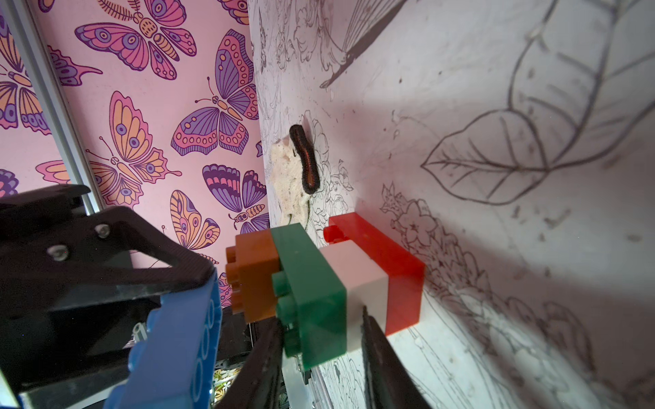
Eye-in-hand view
**Question:** A vertical line starts at the photo's centre and slides sideways. To reach a side edge without ever crossing the blue brick at (171,360), which way should it slide, left or right?
**Answer:** right

**Question:** With a dark bar growing down from the image's top, would the blue brick at (171,360) stay uncovered longer than the green brick at (308,287)?
**Answer:** yes

**Question:** Does nudging the blue brick at (171,360) toward the right edge of the picture mean closing in on the green brick at (308,287) sideways?
**Answer:** yes

